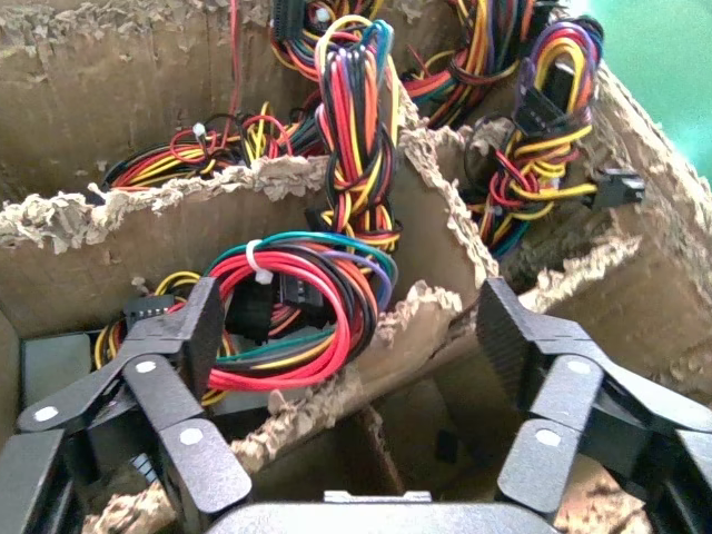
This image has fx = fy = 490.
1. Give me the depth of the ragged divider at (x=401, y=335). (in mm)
about 176 millimetres
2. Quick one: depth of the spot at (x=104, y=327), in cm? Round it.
about 23 centimetres
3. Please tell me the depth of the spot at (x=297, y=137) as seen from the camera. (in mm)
about 217 millimetres
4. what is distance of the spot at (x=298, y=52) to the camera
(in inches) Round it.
about 8 inches
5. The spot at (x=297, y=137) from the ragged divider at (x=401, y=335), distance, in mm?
about 102 millimetres
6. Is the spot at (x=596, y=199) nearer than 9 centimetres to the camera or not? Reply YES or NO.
NO
